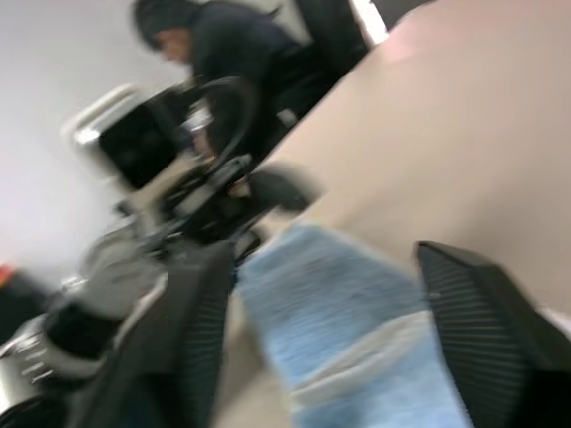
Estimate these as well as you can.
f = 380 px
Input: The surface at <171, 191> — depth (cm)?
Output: 21.4
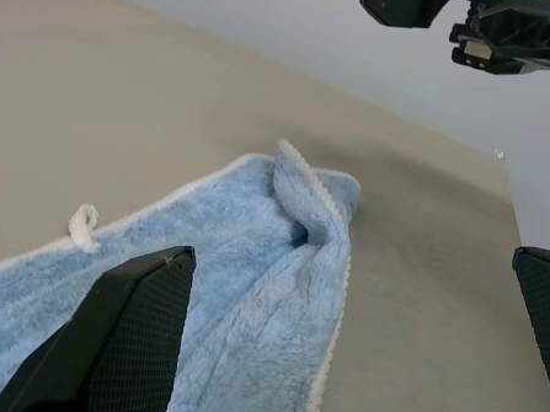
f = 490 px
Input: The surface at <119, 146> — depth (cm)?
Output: 34.3
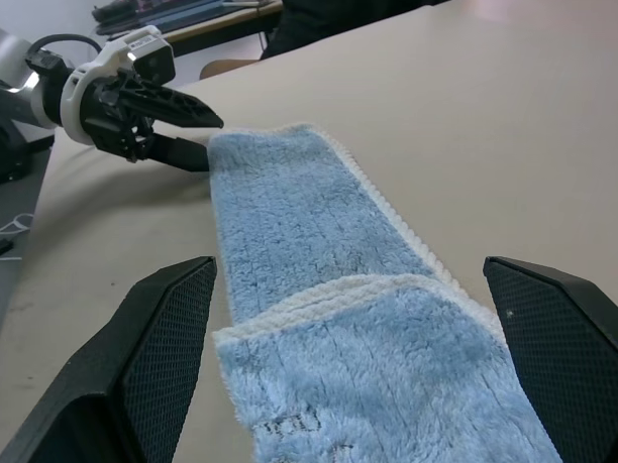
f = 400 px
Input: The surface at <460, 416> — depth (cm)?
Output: 14.2
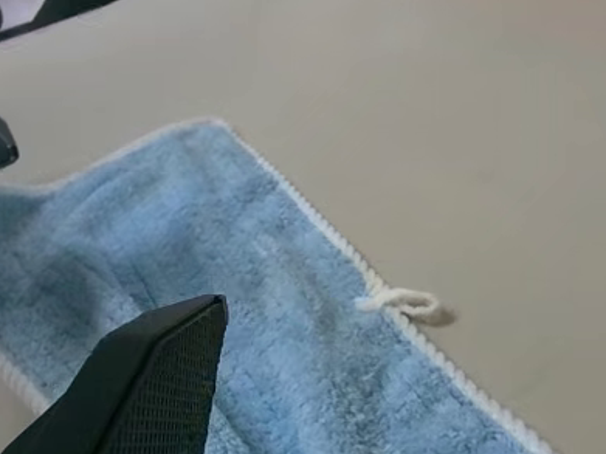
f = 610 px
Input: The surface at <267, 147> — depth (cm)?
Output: 39.4
